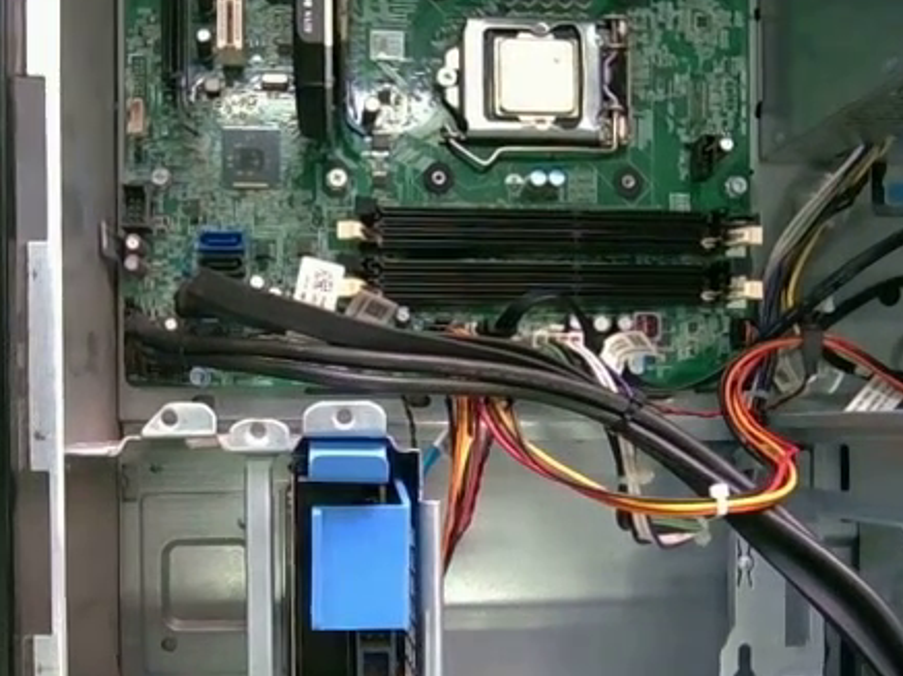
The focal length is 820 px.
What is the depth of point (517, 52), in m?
0.311
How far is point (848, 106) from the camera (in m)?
0.279
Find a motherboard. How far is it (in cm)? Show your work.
Location: (391, 131)
Endpoints: (122, 160), (749, 160)
Size in the image = 749 - 122 = 627 px
True size ~ 24.5 cm
Depth = focal length * true size / size in the image = 820 * 24.5 / 627 = 32.0 cm
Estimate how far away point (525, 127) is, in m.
0.312
